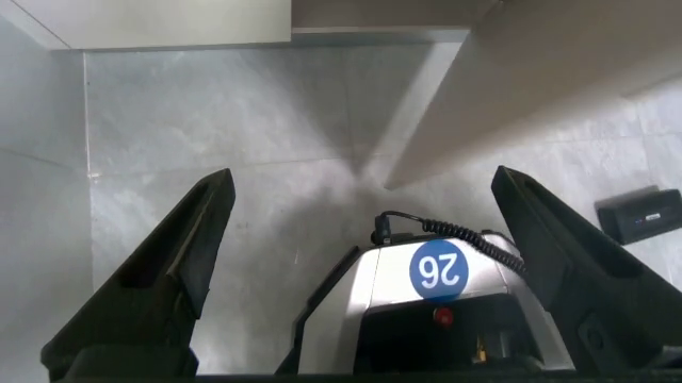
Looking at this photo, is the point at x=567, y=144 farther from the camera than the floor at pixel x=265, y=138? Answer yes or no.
Yes.

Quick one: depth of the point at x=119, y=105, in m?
0.668

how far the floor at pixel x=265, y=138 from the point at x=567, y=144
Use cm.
76.1

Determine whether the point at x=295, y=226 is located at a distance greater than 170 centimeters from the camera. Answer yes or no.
No.

